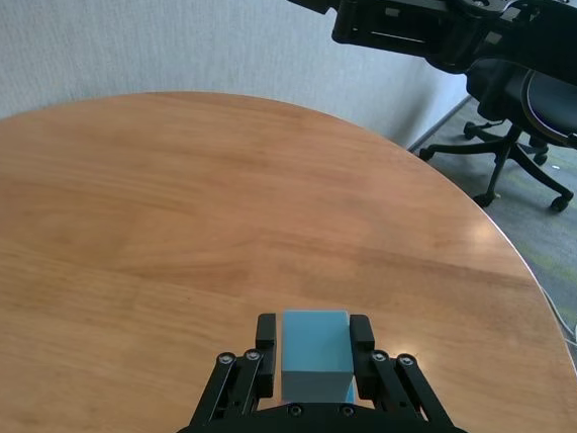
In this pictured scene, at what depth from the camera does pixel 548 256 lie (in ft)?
4.92

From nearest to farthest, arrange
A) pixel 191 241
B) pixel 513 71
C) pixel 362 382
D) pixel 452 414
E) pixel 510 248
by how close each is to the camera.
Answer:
pixel 362 382, pixel 452 414, pixel 191 241, pixel 510 248, pixel 513 71

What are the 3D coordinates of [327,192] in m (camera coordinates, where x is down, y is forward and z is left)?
(-0.023, 0.390, -0.039)

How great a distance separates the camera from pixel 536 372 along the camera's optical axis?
267 millimetres

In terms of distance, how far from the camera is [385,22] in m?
0.14

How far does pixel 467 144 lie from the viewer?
6.502ft

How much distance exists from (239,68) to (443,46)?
598 mm

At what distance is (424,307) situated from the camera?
0.980ft

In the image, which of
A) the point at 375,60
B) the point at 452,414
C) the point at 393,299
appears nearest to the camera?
the point at 452,414

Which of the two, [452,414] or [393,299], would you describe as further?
[393,299]

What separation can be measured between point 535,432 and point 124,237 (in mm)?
319

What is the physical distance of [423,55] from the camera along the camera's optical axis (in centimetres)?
15.1

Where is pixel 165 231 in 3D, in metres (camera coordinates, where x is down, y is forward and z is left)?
(0.012, 0.333, 0.104)

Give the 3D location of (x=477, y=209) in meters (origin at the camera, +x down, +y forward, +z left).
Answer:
(-0.006, 0.393, -0.188)

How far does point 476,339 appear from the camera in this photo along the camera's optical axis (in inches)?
11.08

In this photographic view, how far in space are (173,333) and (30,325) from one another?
3.69 inches

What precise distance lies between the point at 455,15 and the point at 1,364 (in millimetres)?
299

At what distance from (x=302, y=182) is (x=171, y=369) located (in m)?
0.22

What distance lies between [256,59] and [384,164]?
1.294 ft

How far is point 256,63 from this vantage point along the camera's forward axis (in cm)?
72.2

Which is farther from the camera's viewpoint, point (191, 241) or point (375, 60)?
point (375, 60)

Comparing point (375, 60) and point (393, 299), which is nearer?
point (393, 299)

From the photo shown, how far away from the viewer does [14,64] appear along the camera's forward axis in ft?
1.37
